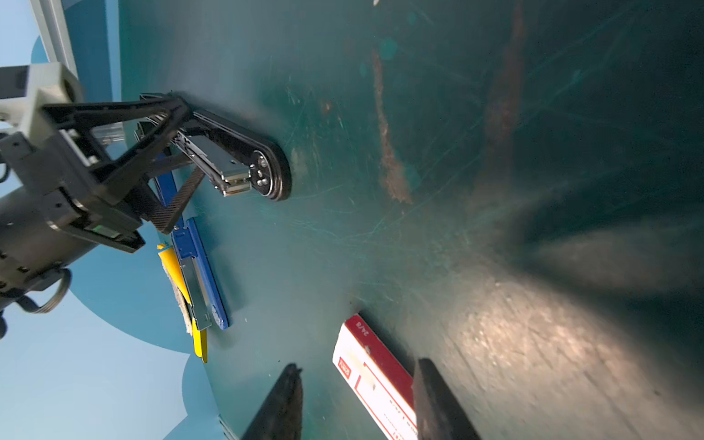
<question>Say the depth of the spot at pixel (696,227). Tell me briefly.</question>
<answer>In this image, the depth of the spot at pixel (696,227) is roughly 6.5 centimetres.</answer>
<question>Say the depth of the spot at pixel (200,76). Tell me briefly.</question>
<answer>In this image, the depth of the spot at pixel (200,76) is roughly 25.8 centimetres.</answer>
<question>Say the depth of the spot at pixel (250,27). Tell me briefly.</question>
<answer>In this image, the depth of the spot at pixel (250,27) is roughly 17.5 centimetres.</answer>
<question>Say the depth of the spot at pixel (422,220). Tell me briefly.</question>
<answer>In this image, the depth of the spot at pixel (422,220) is roughly 12.0 centimetres.</answer>
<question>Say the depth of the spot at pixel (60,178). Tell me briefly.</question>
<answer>In this image, the depth of the spot at pixel (60,178) is roughly 18.4 centimetres.</answer>
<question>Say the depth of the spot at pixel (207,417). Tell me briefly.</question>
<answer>In this image, the depth of the spot at pixel (207,417) is roughly 79.3 centimetres.</answer>
